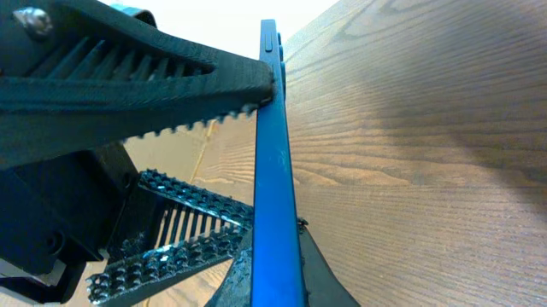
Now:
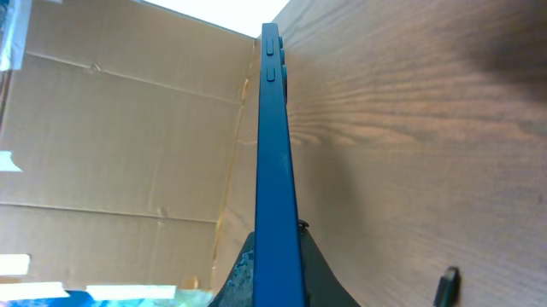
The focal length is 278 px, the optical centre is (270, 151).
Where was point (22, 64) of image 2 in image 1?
out of view
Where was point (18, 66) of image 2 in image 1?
out of view
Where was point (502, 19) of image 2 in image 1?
[492, 79]
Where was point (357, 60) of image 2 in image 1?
[343, 106]
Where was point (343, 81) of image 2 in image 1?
[326, 124]
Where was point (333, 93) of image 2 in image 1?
[315, 135]
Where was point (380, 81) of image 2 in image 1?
[368, 126]
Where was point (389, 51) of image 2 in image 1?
[378, 100]
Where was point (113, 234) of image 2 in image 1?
hidden
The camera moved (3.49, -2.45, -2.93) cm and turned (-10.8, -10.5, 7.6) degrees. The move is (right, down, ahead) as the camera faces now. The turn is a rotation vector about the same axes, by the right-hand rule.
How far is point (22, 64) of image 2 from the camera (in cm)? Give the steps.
Same point in image 1: out of view, so can't triangulate
Estimated depth ≈ 66.6 cm
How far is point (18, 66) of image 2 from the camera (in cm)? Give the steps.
Same point in image 1: out of view, so can't triangulate
Estimated depth ≈ 66.4 cm
